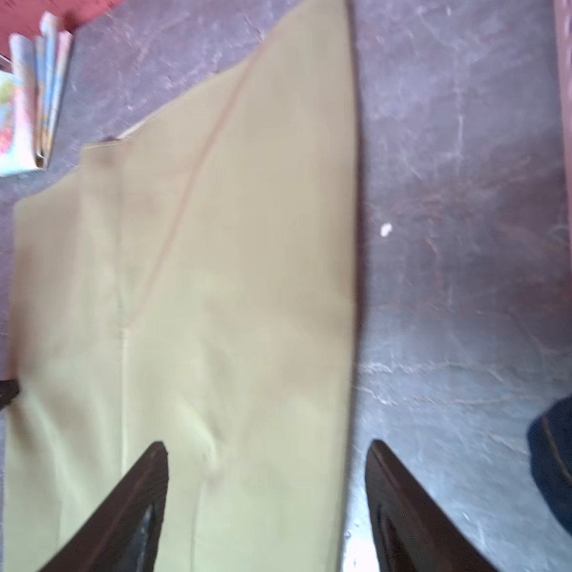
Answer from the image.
Operator: How far off is the white crumb at pixel <385, 229> from the hand's fingertips?
Robot: 5.7 inches
